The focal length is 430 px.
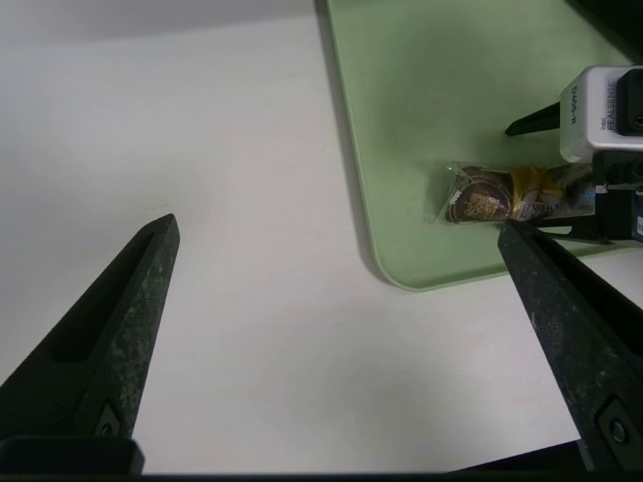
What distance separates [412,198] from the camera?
1.107ft

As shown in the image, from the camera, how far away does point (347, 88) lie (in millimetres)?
332

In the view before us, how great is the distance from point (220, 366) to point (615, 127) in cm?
27.7

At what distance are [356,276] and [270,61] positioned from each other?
177mm

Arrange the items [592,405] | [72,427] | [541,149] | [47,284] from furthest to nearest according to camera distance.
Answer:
[541,149] → [47,284] → [592,405] → [72,427]

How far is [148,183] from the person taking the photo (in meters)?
0.311

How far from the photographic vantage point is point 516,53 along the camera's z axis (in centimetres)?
35.8

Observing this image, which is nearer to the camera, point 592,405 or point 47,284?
point 592,405

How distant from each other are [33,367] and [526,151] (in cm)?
36.7

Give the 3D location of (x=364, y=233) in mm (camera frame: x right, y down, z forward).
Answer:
(33, -6, 332)

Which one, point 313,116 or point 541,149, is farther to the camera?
point 541,149

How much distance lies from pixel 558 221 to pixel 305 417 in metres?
0.230

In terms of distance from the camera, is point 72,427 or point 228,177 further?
point 228,177

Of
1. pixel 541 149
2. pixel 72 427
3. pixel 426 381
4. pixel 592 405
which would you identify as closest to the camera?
pixel 72 427

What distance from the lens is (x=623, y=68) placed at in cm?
21.3

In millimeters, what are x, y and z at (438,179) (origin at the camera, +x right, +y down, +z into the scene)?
(91, -48, 341)

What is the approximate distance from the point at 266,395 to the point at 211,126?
20.3 cm

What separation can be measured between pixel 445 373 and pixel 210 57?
30.0 cm

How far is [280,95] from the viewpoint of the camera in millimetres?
330

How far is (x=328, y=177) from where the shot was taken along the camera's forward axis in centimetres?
33.1

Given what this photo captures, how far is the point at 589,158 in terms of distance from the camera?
22.4cm

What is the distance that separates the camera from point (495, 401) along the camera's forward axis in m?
0.338

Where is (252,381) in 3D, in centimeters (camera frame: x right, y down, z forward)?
(-5.0, 10.2, 31.3)
